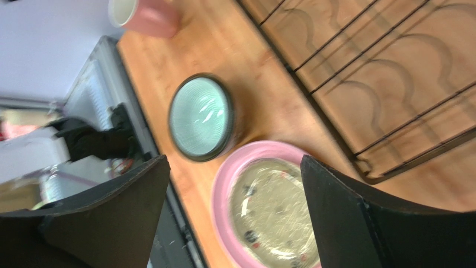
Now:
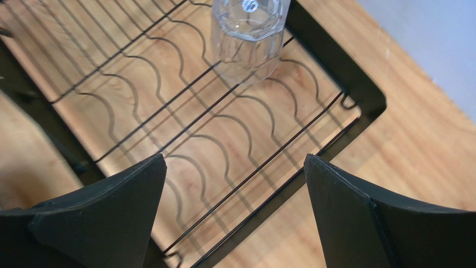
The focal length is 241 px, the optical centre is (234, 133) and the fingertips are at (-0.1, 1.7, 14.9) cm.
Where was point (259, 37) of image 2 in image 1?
out of view
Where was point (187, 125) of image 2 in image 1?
[394, 24]
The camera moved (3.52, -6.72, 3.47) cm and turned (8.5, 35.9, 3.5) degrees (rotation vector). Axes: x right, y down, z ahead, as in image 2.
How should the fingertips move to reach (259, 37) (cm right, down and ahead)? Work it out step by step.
In image 1: out of view, so can't triangulate
Estimated depth ≈ 20.6 cm
Right of the camera = (x - centre x) × depth / focal length = (259 - 234) × 20.6 / 241 = 2.1 cm
Down from the camera = (y - centre y) × depth / focal length = (37 - 133) × 20.6 / 241 = -8.2 cm
Offset = (right, down, depth) - fingertips = (2.1, -8.2, 20.6) - (-0.1, 1.7, 14.9) = (2.2, -9.9, 5.7) cm
Between the fingers? no
